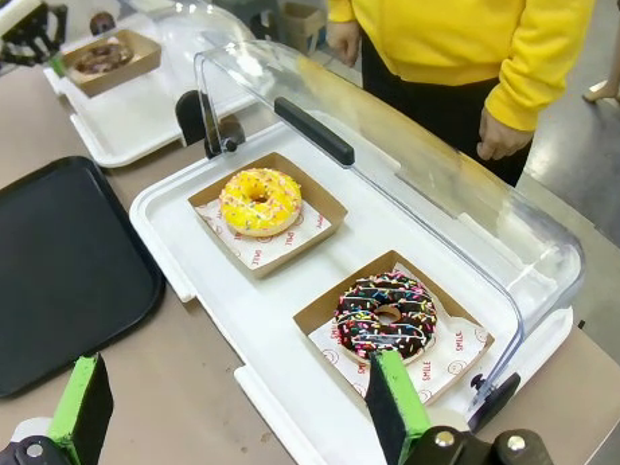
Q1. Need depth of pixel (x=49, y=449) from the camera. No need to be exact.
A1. Looks like 9 centimetres.

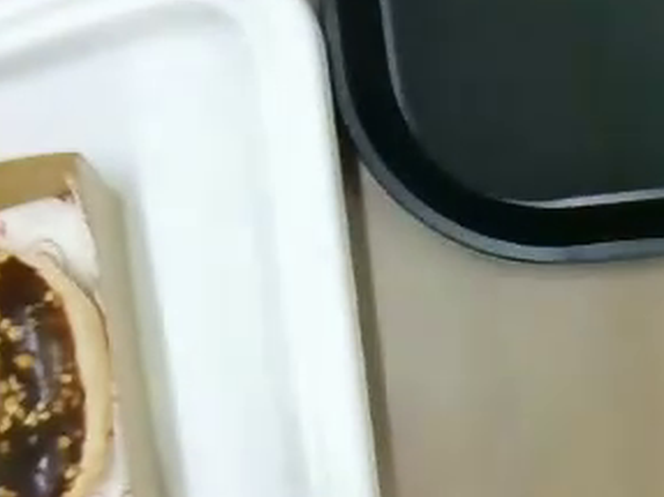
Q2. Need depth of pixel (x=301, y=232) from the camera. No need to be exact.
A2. Looks like 22 centimetres.

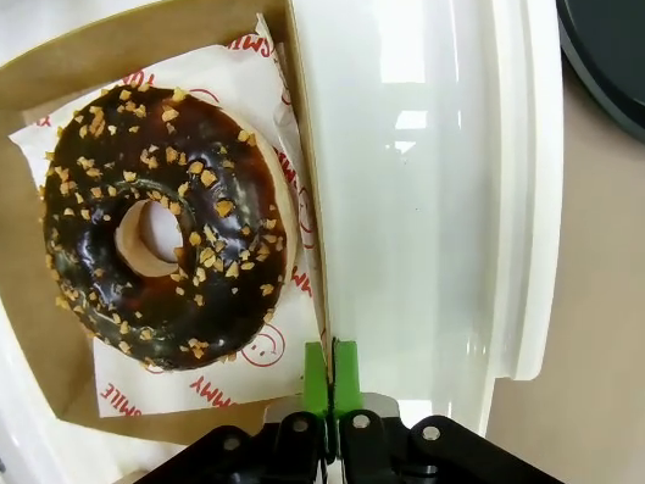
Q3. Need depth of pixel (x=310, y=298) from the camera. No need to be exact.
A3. Looks like 16 centimetres.

